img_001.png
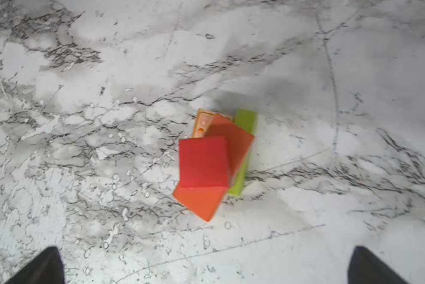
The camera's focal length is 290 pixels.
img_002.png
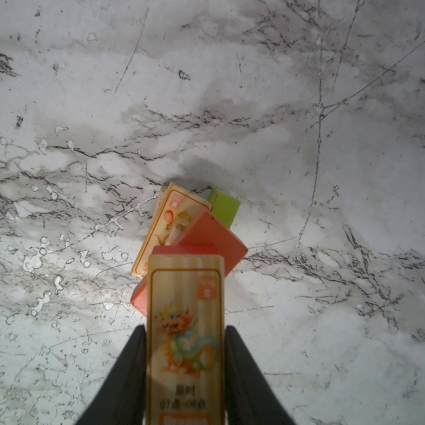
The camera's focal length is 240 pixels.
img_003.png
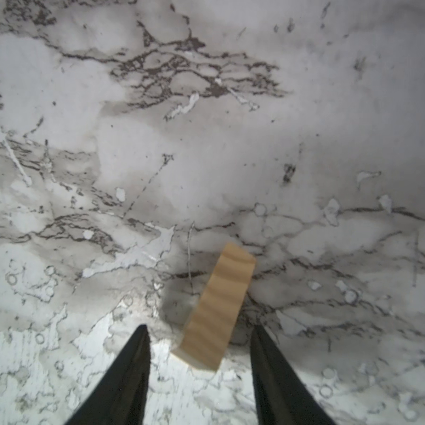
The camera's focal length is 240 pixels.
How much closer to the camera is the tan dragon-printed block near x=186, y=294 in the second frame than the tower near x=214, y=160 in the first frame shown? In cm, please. 9.4cm
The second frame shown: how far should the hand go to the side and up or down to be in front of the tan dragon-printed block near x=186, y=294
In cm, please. Right by 0.1cm, up by 2.6cm
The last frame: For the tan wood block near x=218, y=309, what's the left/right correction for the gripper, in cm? Right by 0.7cm
